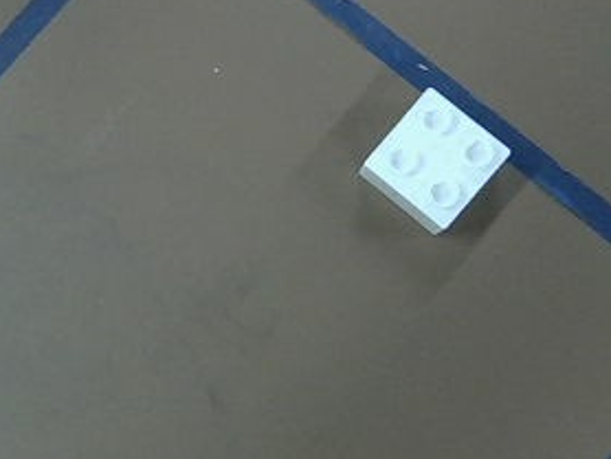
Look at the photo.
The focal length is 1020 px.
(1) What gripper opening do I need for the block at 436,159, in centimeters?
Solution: 3.2 centimeters
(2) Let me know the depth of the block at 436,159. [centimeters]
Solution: 31.2 centimeters
